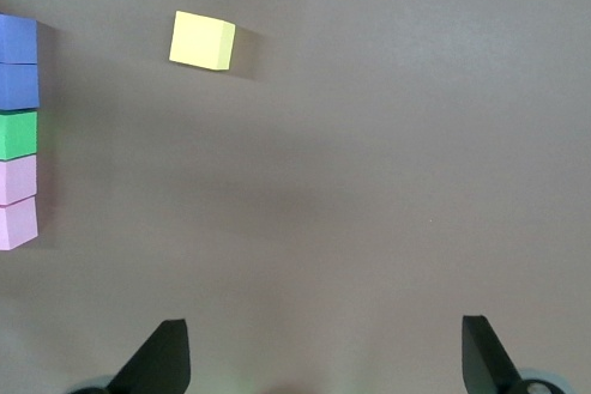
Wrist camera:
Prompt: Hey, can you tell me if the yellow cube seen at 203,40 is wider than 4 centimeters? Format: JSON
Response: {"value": true}

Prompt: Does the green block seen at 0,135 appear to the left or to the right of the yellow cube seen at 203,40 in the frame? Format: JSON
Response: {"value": "left"}

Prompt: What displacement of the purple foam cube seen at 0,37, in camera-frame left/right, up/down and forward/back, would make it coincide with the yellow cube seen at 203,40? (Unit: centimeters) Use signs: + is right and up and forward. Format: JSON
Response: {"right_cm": 25.7, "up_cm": -0.4, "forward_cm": -0.1}

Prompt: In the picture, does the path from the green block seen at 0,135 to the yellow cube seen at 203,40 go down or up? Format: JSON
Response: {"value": "up"}

